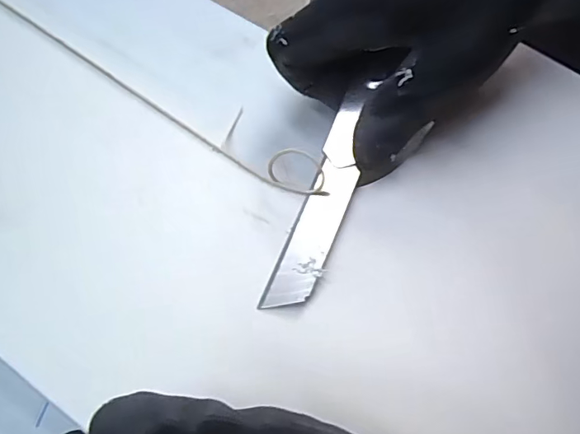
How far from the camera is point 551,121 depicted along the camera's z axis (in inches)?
8.51

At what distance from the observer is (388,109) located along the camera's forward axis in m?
0.19

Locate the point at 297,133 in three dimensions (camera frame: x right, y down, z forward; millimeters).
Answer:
(4, -40, 229)

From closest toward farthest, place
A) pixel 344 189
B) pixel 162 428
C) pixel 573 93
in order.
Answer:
pixel 162 428, pixel 344 189, pixel 573 93

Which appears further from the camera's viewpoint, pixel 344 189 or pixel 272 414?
pixel 344 189

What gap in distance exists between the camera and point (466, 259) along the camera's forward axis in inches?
7.61

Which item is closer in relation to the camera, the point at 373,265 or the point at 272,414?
the point at 272,414

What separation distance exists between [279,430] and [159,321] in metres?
0.07

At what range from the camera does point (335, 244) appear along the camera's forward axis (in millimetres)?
194

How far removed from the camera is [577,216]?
20.1 cm

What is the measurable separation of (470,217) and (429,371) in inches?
2.57

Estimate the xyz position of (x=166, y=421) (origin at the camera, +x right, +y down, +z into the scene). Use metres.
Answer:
(-0.036, 0.060, 0.137)

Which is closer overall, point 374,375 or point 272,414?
point 272,414

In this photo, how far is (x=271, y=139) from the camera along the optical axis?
23.0 centimetres

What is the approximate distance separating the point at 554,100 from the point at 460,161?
0.188 ft

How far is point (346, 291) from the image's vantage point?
0.19 m

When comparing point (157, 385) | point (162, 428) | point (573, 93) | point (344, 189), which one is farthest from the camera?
point (573, 93)

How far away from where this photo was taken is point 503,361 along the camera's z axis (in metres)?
0.18

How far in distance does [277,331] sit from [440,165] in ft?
0.32

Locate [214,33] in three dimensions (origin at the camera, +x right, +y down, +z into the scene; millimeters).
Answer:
(-40, -97, 251)

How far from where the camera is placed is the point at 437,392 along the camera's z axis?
0.17 metres

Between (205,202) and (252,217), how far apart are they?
21 mm
